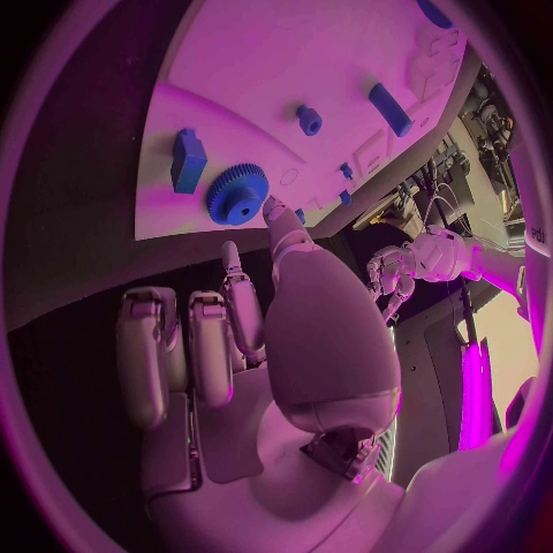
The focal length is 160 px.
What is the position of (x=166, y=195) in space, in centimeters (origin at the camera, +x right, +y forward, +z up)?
(-8.0, 9.4, 4.9)

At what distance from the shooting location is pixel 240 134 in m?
0.088

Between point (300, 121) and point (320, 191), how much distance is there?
17.3 centimetres

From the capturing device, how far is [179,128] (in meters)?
0.062

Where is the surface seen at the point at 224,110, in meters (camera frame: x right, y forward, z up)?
(-0.028, 0.067, 0.078)

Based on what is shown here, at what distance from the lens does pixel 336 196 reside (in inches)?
11.39

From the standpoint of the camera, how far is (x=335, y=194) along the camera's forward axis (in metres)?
0.276

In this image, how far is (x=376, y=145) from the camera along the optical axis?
158 mm

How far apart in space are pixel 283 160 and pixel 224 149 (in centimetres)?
6.4

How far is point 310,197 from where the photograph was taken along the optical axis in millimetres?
233

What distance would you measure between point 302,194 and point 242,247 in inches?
5.40

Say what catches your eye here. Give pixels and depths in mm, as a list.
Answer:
- small blue block (189, 158): 60 mm
- gear (237, 194): 119 mm

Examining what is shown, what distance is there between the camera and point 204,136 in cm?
7.6

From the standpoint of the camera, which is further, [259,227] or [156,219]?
[259,227]

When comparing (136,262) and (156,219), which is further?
(136,262)

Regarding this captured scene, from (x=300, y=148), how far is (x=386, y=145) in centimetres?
19.2

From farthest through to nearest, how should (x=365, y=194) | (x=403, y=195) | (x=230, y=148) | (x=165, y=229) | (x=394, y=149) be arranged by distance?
(x=403, y=195) → (x=365, y=194) → (x=394, y=149) → (x=165, y=229) → (x=230, y=148)

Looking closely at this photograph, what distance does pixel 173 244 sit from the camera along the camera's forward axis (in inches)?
6.15
